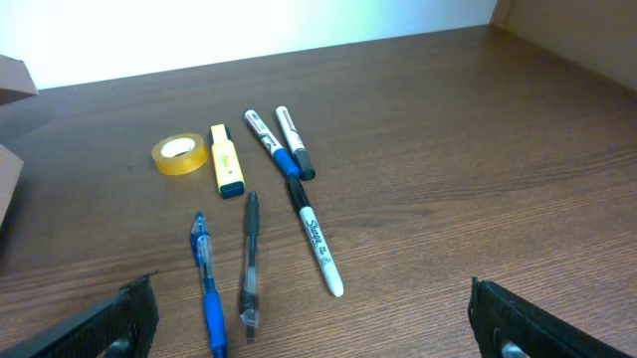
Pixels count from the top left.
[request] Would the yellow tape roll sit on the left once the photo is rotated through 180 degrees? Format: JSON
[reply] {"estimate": "no"}
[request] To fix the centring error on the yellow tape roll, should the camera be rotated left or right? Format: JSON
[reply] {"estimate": "left"}
